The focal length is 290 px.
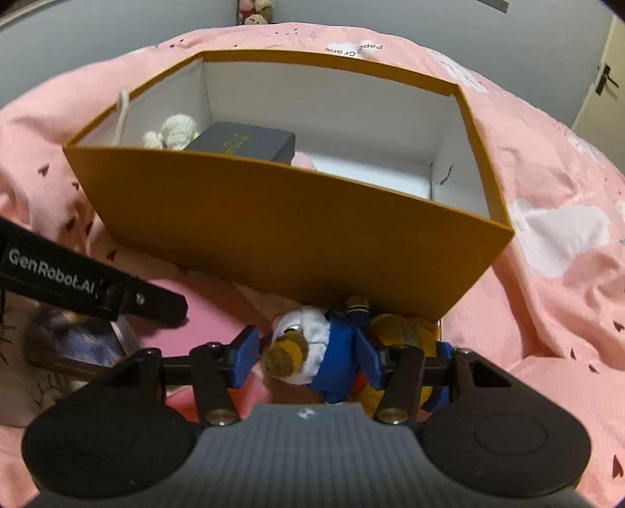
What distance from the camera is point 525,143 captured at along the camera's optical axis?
297 millimetres

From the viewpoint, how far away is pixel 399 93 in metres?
0.266

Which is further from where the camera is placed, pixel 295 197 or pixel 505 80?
pixel 505 80

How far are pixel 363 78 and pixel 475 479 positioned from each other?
12.99 inches

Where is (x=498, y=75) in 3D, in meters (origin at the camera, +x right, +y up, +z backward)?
(1.303, 1.289, -1.381)

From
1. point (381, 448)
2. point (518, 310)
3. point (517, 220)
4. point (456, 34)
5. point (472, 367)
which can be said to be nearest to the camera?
point (381, 448)

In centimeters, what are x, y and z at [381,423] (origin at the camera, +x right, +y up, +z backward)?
(1.5, -3.4, -5.4)

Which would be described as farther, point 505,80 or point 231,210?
point 505,80

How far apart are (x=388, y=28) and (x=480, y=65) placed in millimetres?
688

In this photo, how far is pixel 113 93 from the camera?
0.245 meters

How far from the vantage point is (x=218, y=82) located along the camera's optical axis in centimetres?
30.1

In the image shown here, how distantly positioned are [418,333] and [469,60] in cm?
215.1

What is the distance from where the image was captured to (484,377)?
7.2 centimetres

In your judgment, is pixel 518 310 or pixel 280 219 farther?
pixel 518 310

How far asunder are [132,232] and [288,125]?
22.8 centimetres

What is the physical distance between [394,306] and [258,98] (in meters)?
0.286

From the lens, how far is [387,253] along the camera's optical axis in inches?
6.16

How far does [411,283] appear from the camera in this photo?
0.562 feet

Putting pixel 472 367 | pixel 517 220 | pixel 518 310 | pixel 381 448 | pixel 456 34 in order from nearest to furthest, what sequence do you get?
pixel 381 448, pixel 472 367, pixel 518 310, pixel 517 220, pixel 456 34

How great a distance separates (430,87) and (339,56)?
101 mm

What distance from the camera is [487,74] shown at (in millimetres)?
1418

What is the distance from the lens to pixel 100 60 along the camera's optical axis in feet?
2.921

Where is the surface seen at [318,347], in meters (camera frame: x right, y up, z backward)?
(0.005, -0.042, -0.143)
